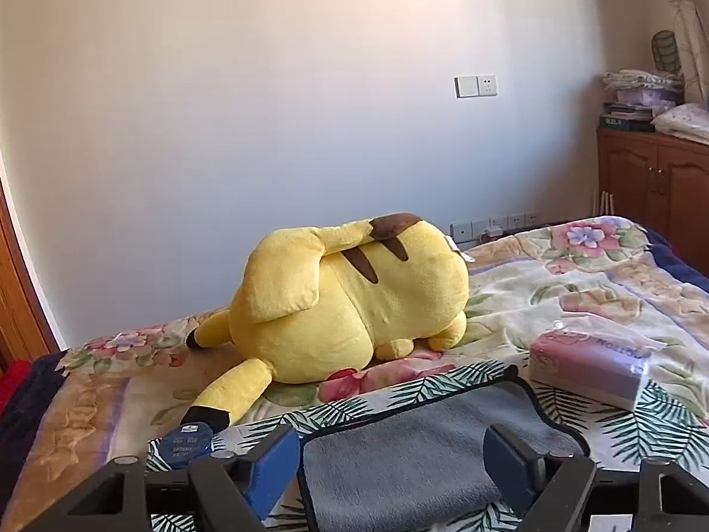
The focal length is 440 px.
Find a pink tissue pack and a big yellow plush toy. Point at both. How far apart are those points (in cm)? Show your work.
Pink tissue pack: pixel (588, 365), depth ≈ 49.0 cm
Big yellow plush toy: pixel (323, 302), depth ≈ 61.5 cm
Gap across the image ≈ 34.4 cm
Depth gap = 61.5 - 49.0 = 12.5 cm
Straight-line distance = √(gap across the image² + depth gap²) = √(34.4² + 12.5²) = 36.6 cm
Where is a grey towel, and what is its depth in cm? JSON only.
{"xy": [411, 469], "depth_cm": 44.0}
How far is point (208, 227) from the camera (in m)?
1.479
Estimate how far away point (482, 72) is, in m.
1.442
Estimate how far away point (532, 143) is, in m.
1.612
